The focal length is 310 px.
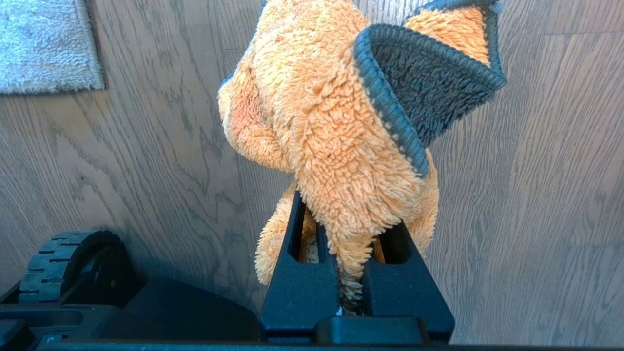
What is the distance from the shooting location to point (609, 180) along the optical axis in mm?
449

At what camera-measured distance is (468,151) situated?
0.441 meters

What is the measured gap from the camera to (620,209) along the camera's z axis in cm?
46.9

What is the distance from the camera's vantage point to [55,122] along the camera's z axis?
416 millimetres

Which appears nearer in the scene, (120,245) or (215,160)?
(215,160)

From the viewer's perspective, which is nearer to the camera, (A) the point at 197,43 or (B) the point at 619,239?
(A) the point at 197,43

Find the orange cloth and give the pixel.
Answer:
(331, 121)

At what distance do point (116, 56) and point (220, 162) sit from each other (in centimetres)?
18.0

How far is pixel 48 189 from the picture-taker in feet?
1.507

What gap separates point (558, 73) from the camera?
39.8 cm

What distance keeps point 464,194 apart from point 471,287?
0.617 ft

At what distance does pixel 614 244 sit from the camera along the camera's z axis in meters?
0.496

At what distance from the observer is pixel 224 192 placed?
0.463 m

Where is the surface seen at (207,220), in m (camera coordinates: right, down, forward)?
(-0.161, 0.071, 0.483)

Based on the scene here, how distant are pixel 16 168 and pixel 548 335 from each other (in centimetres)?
93.9

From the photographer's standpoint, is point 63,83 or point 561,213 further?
point 561,213

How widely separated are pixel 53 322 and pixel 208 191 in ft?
0.734

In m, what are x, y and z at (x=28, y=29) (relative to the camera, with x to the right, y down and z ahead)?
(-0.317, -0.162, 0.348)
